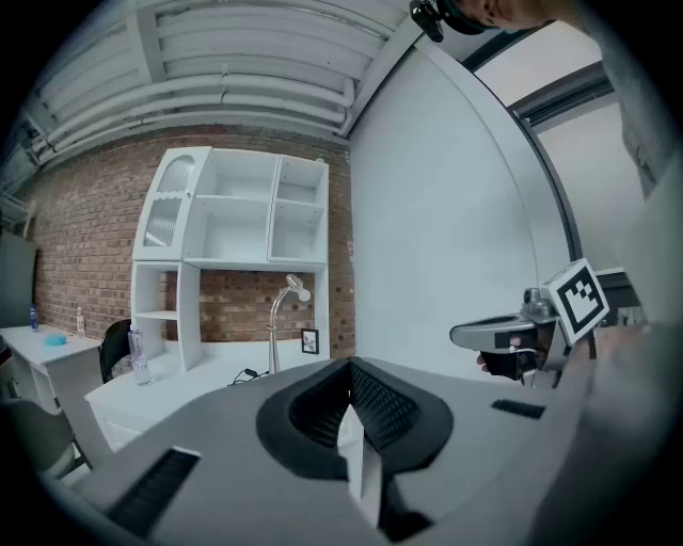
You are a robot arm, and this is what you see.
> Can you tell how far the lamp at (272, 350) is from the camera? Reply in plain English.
Somewhere near 0.509 meters.
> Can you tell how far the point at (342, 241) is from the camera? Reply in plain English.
Somewhere near 1.217 meters.
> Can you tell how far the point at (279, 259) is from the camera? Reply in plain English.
Somewhere near 0.709 meters.
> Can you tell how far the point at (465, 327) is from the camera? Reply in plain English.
Somewhere near 0.176 meters.
